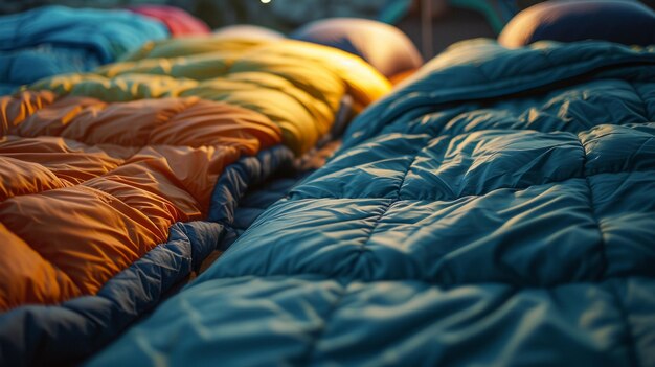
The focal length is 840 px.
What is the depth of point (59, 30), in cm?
281.2
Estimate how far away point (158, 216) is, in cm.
159.6
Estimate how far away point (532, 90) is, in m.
1.96
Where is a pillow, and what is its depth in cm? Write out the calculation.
Location: (365, 42)
Endpoints: (301, 27), (422, 59)
Size in pixels = √((422 - 301)² + (59 - 27)²) = 125 px
Physical size ≈ 42.0 cm
Distance = focal length × physical size / size in pixels = 840 × 42.0 / 125 = 282.2 cm
